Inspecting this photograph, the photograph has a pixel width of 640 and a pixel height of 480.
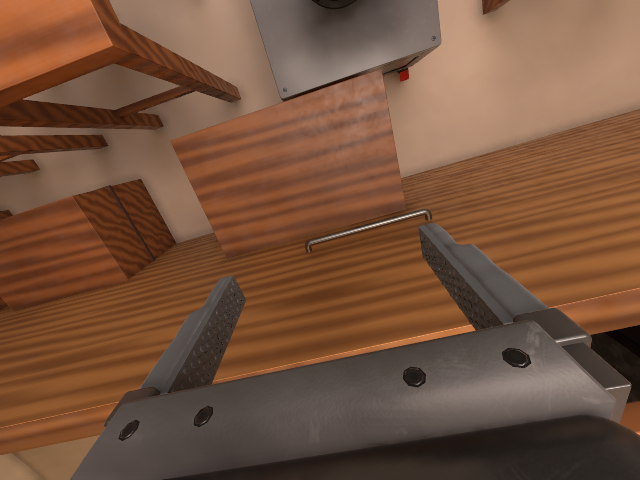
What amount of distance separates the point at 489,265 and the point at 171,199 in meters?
1.310

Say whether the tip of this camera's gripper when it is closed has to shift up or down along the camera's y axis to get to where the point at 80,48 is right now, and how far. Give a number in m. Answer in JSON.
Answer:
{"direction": "up", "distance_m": 0.295}

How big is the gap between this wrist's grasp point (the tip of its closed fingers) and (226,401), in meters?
0.097

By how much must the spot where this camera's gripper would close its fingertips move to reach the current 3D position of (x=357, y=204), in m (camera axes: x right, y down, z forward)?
(0.107, -0.120, 0.607)

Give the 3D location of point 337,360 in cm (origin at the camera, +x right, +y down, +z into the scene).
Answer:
(0.4, 3.0, 6.5)

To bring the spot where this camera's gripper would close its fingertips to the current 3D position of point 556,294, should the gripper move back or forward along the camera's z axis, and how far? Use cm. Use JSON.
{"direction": "forward", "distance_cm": 18.0}

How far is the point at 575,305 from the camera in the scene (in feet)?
1.039

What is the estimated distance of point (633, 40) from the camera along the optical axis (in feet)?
3.064

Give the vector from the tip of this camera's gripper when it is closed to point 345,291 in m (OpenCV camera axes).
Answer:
(0.043, 0.080, 0.323)

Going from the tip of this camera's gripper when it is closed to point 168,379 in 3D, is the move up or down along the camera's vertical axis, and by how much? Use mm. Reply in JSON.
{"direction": "down", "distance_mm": 36}

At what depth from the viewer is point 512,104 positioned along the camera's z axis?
1014 mm

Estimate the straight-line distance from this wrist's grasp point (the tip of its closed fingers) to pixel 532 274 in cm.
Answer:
38.2

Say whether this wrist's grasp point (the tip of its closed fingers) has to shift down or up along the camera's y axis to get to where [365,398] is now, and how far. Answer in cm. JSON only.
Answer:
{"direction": "down", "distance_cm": 1.8}

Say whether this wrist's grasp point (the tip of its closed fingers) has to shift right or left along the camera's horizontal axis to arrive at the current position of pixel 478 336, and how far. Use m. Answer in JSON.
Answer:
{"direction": "right", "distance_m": 0.033}

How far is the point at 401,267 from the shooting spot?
494mm

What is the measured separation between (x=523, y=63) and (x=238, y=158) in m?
1.101

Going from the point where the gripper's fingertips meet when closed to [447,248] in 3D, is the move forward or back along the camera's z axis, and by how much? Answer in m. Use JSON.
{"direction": "back", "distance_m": 0.039}

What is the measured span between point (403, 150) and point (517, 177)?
45.0cm

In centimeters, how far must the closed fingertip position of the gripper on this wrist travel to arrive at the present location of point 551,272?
39.5

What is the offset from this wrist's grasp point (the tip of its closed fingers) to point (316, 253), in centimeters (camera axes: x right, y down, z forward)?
(-1.3, 2.0, 51.3)
